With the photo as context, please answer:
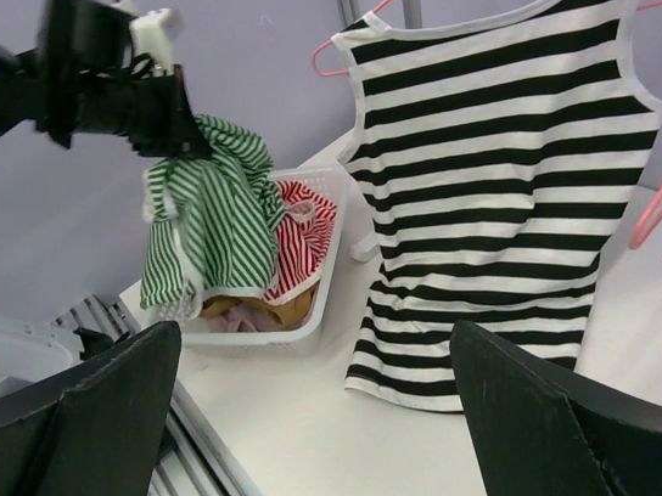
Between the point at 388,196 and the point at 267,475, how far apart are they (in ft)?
1.267

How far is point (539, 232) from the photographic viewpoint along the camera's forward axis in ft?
1.928

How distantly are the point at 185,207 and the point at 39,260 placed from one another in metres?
0.405

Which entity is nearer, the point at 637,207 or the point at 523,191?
the point at 523,191

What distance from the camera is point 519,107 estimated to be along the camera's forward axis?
540 millimetres

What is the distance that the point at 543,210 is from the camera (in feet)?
1.910

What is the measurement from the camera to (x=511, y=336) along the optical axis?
0.598 meters

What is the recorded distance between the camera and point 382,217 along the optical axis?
2.166 ft

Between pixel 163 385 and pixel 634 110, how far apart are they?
560mm

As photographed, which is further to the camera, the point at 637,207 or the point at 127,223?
the point at 127,223

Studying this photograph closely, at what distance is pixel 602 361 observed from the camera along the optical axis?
560mm

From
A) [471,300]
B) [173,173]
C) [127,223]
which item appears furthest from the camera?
[127,223]

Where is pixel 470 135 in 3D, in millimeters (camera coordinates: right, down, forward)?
(166, -134, 577)

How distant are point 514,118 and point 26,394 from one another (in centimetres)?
56.0

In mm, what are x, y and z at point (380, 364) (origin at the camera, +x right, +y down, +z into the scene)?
(65, 153, 624)

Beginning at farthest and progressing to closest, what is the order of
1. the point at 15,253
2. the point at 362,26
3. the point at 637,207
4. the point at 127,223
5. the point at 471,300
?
the point at 127,223, the point at 15,253, the point at 637,207, the point at 471,300, the point at 362,26

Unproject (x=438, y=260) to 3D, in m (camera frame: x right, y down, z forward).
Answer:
(0.146, 0.018, 0.651)

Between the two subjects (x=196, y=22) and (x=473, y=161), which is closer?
(x=473, y=161)

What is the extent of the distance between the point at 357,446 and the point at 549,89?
45.5 cm

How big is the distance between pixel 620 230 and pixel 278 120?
25.69 inches

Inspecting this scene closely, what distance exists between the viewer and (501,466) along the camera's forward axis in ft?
0.357

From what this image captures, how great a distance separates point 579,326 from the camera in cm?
58.7

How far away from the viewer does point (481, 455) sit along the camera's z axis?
123mm
